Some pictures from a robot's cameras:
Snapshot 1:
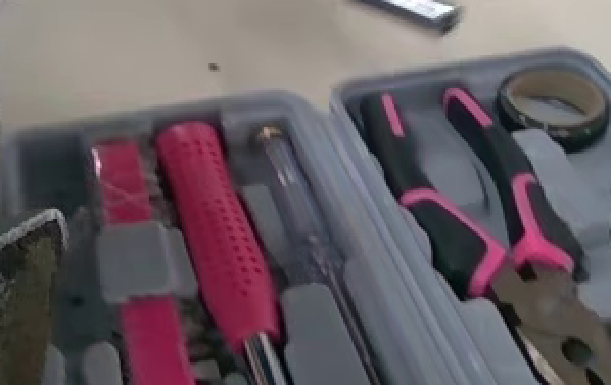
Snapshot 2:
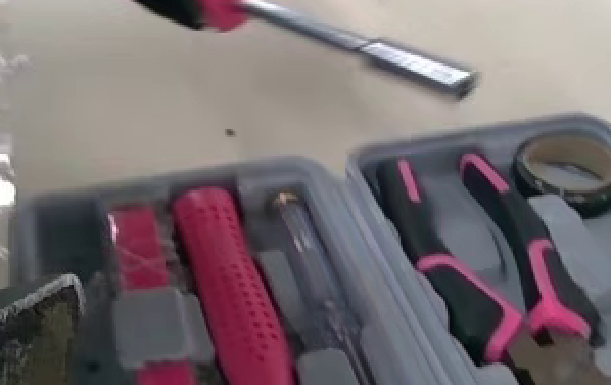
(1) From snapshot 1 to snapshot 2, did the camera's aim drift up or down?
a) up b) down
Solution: a
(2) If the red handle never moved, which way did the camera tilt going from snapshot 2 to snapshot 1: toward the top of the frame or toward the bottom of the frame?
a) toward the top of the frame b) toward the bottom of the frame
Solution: b
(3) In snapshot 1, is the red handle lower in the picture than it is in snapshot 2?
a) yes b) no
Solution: b
